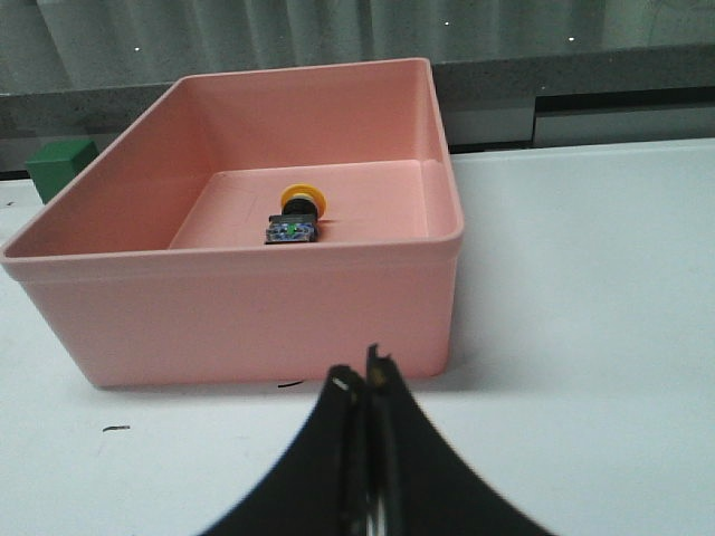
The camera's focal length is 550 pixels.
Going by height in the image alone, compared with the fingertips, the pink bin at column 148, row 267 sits higher.
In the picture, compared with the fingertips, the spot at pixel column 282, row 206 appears higher.
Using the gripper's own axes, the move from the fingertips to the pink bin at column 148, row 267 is 11 centimeters to the left, 3 centimeters down and 16 centimeters forward.
